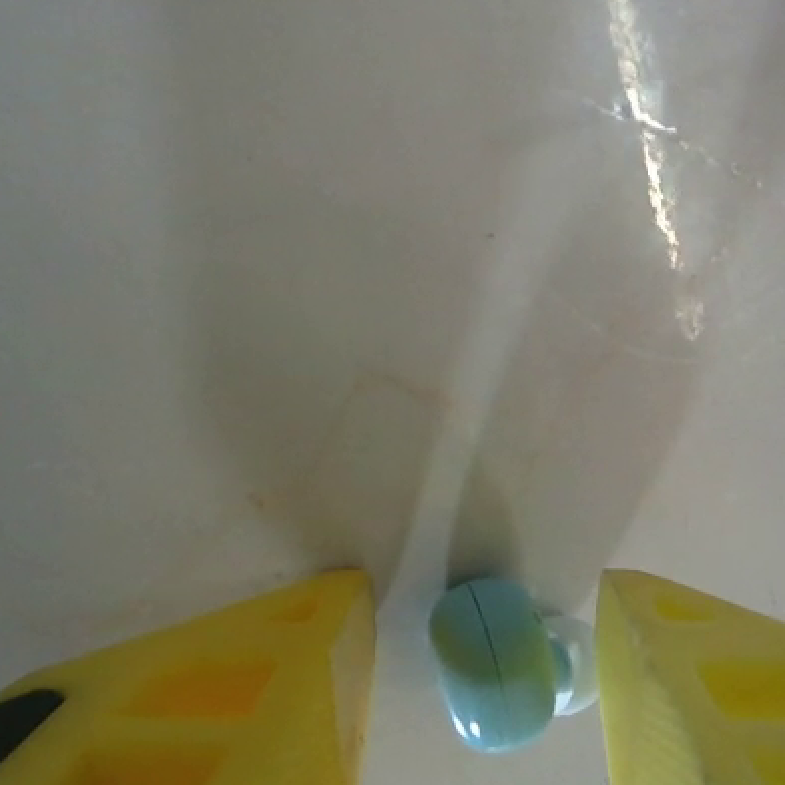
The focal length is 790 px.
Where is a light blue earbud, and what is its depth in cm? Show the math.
Position in the image: (496, 665)
Opposite edges: (498, 582), (532, 738)
Size in pixels = sqrt((532 - 498)^2 + (738 - 582)^2) = 160 px
Physical size ≈ 1.7 cm
Distance = focal length * physical size / size in pixels = 790 * 1.7 / 160 = 8.4 cm
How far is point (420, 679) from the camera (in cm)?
10.1
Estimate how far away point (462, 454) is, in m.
0.089
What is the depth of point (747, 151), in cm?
8.8
